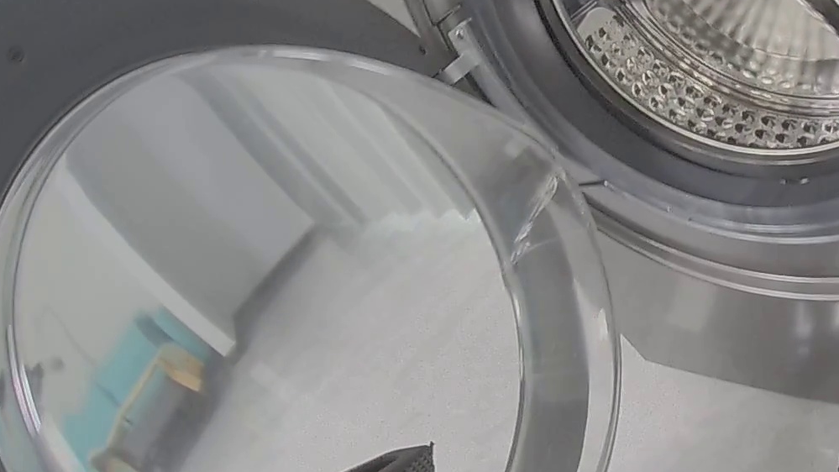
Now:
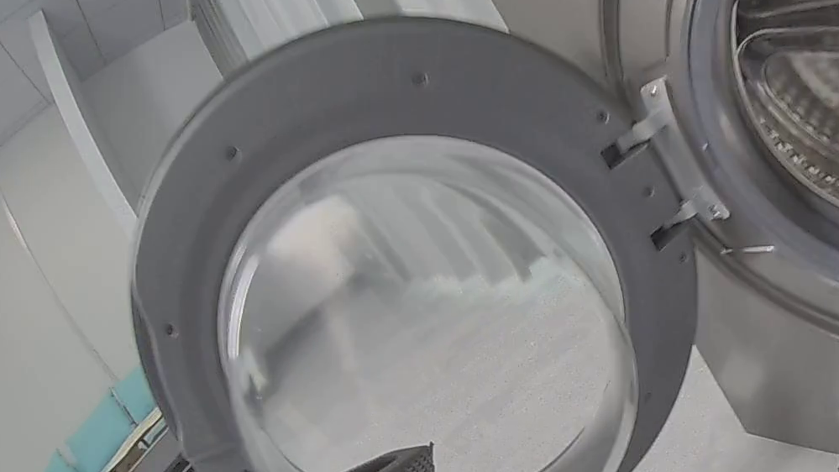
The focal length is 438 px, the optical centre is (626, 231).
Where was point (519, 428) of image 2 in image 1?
[455, 361]
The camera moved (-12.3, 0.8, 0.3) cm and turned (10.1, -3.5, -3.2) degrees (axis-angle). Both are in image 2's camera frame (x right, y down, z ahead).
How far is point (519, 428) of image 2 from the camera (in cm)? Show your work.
Match in image 1: (455, 361)
Lens distortion: too large to triangulate
Depth by eye: about 91.1 cm
